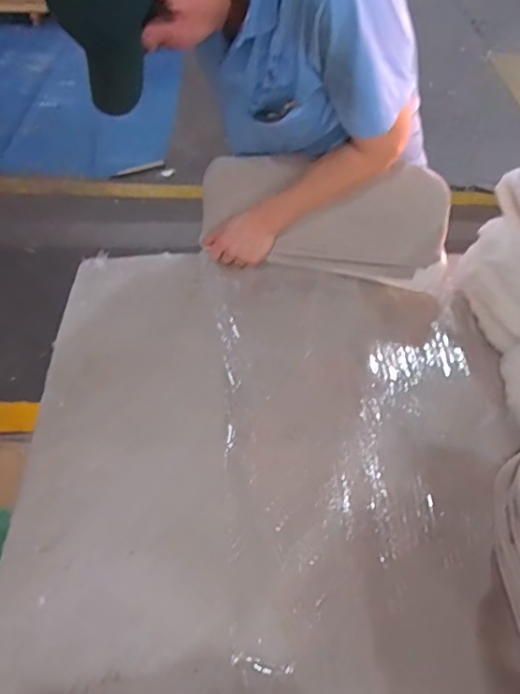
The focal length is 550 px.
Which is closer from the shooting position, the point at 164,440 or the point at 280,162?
the point at 164,440

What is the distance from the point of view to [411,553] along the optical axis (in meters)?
0.706

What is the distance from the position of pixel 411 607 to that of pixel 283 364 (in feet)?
1.340

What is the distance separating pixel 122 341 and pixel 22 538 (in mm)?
343

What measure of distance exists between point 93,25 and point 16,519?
2.091ft

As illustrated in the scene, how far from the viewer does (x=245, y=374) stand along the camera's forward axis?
0.894 meters

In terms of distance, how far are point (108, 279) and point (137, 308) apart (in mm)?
114

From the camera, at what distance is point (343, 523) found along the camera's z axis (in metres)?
0.729

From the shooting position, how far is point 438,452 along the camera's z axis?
826mm

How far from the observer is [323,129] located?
0.863 metres

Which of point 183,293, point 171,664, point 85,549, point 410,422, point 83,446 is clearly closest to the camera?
point 171,664

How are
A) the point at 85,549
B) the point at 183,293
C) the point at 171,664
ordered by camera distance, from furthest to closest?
the point at 183,293, the point at 85,549, the point at 171,664

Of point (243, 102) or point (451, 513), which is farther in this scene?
point (243, 102)

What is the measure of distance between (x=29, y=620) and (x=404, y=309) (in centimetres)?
75.2

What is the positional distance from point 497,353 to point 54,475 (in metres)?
0.722

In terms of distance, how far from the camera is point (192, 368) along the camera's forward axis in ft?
2.891

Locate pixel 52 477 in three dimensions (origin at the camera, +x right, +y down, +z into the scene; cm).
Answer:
(-28.5, 17.9, 75.8)

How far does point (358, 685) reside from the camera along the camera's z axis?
0.613 m

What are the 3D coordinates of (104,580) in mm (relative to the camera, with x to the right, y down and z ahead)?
(-190, 285, 673)

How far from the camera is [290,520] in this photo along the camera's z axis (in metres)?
0.729

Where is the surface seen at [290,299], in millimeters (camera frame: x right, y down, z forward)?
(56, -88, 1024)

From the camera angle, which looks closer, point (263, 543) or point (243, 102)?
point (263, 543)

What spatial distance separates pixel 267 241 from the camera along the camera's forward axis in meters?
1.015
